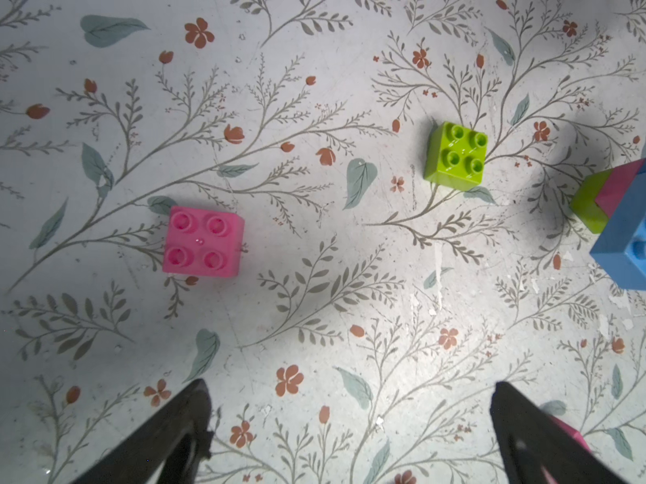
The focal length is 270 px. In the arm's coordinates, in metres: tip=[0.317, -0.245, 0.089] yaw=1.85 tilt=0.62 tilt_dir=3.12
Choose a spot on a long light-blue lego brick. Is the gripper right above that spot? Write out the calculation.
Long light-blue lego brick: at (638, 254)
Where the gripper would land: (334, 345)
Gap right in the image ≈ 0.154 m
Gap up in the image ≈ 0.050 m
Image right, in the arm's axes = (cos(yaw), sin(yaw)) = (cos(1.85), sin(1.85)) = (-0.276, 0.961)
Image up, in the arm's axes = (-sin(yaw), cos(yaw)) = (-0.961, -0.276)
Move = gap right * image right + gap up * image up = 0.154 * (-0.276, 0.961) + 0.050 * (-0.961, -0.276) = (-0.091, 0.134) m
Target = tip + move = (0.317, -0.245) + (-0.091, 0.134) = (0.226, -0.111) m
Distance to move = sqrt((-0.091)^2 + 0.134^2) = 0.162 m
Lined up (within 0.02 m)? 0.162 >= 0.02, so no
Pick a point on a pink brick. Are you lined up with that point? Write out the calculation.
Pink brick: at (204, 237)
Where the gripper would land: (334, 345)
Gap right in the image ≈ -0.069 m
Gap up in the image ≈ 0.057 m
Image right, in the arm's axes = (cos(yaw), sin(yaw)) = (cos(1.85), sin(1.85)) = (-0.276, 0.961)
Image up, in the arm's axes = (-sin(yaw), cos(yaw)) = (-0.961, -0.276)
Move = gap right * image right + gap up * image up = -0.069 * (-0.276, 0.961) + 0.057 * (-0.961, -0.276) = (-0.036, -0.082) m
Target = tip + move = (0.317, -0.245) + (-0.036, -0.082) = (0.281, -0.327) m
Distance to move = sqrt((-0.036)^2 + (-0.082)^2) = 0.090 m
Lined up (within 0.02 m)? 0.090 >= 0.02, so no
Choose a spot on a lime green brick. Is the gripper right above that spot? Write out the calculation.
Lime green brick: at (592, 215)
Where the gripper would land: (334, 345)
Gap right in the image ≈ 0.188 m
Gap up in the image ≈ 0.080 m
Image right, in the arm's axes = (cos(yaw), sin(yaw)) = (cos(1.85), sin(1.85)) = (-0.276, 0.961)
Image up, in the arm's axes = (-sin(yaw), cos(yaw)) = (-0.961, -0.276)
Move = gap right * image right + gap up * image up = 0.188 * (-0.276, 0.961) + 0.080 * (-0.961, -0.276) = (-0.129, 0.159) m
Target = tip + move = (0.317, -0.245) + (-0.129, 0.159) = (0.188, -0.086) m
Distance to move = sqrt((-0.129)^2 + 0.159^2) = 0.205 m
Lined up (within 0.02 m)? 0.205 >= 0.02, so no
